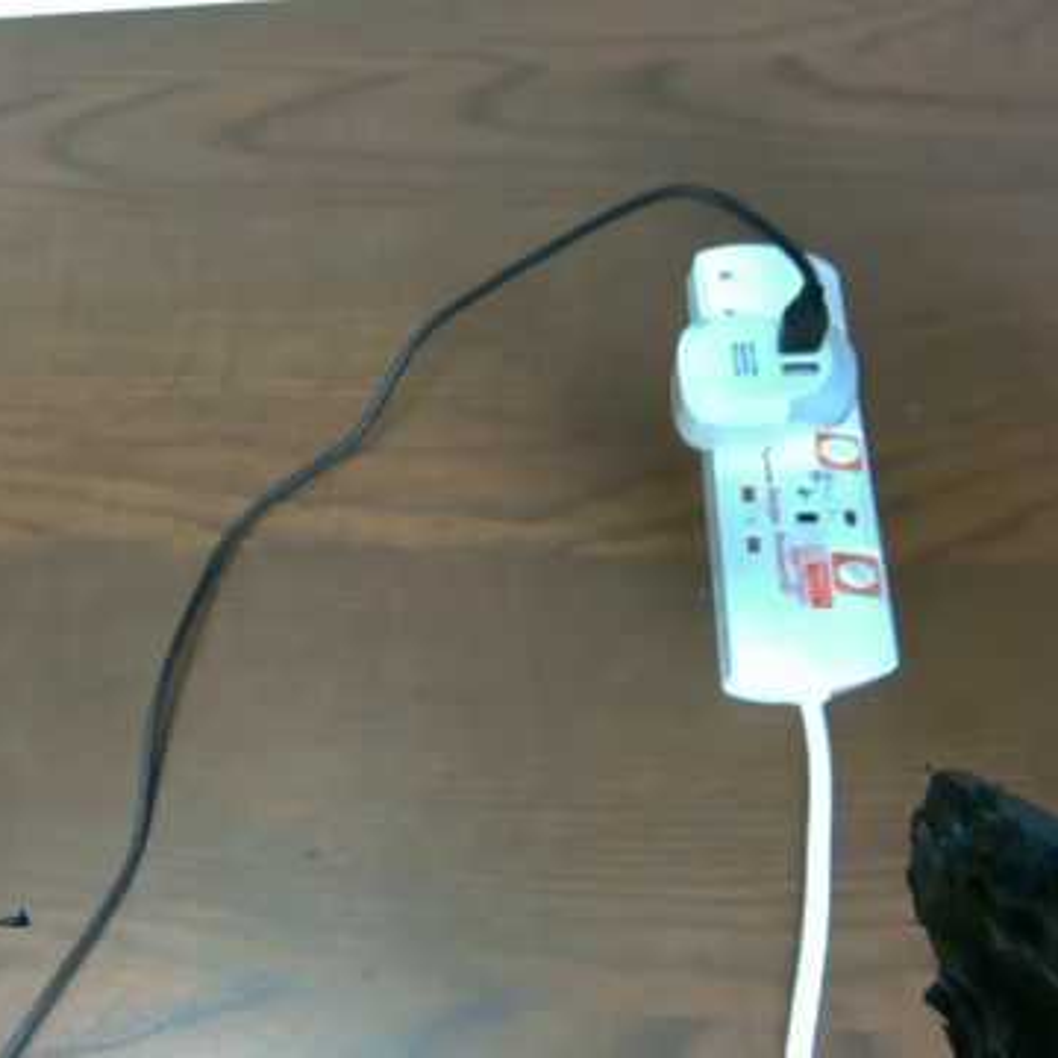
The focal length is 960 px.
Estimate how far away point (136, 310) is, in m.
0.496
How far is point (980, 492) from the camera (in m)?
0.407
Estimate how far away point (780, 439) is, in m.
0.392
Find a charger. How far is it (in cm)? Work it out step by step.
Position in the image: (771, 424)
Opposite edges: (721, 657), (896, 632)
Size in pixels = √((896 − 721)² + (657 − 632)²) = 177 px
Physical size ≈ 6.7 cm
Distance from the camera = focal length × physical size / size in pixels = 960 × 6.7 / 177 = 36.3 cm
